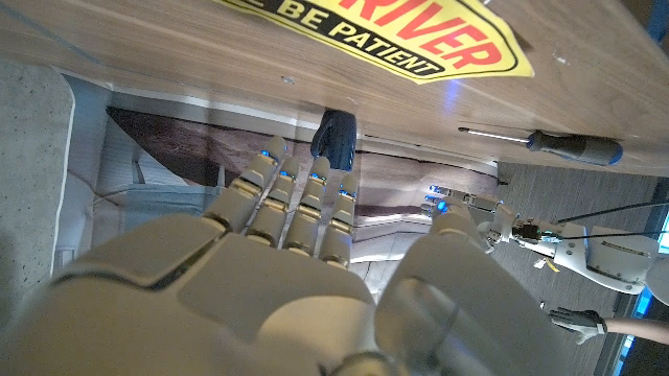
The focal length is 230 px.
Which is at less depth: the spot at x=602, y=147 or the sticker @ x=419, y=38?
the sticker @ x=419, y=38
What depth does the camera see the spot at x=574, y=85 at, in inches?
7.3 inches
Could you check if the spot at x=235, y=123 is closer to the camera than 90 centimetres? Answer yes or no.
yes
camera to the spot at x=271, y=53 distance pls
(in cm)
22.4 centimetres
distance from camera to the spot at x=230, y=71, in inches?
12.1 inches
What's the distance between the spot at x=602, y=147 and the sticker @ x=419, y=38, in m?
0.369 metres
